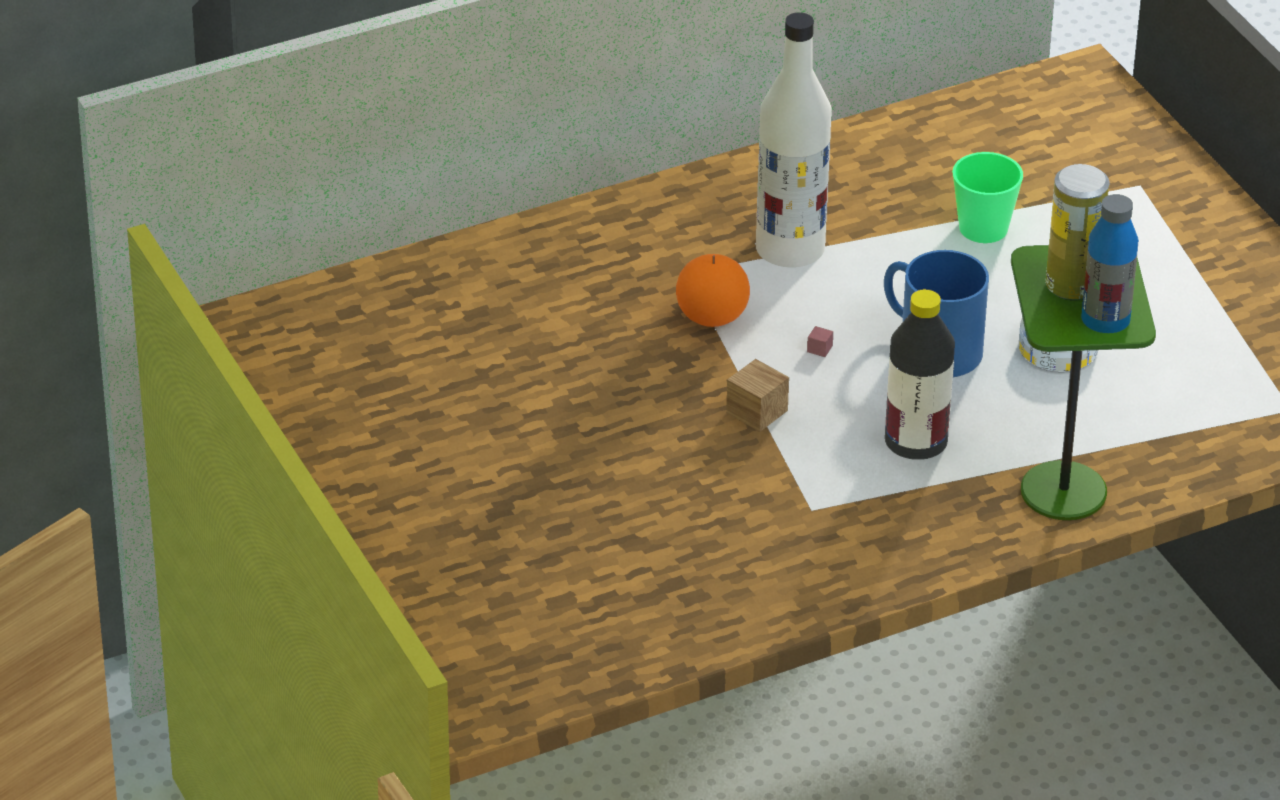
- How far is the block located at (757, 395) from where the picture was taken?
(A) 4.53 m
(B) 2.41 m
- A
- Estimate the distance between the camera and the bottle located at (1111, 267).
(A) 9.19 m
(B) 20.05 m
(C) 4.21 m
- C
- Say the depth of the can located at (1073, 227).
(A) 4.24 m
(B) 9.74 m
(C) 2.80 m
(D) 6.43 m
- A
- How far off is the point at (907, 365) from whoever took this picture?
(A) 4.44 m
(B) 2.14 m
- A
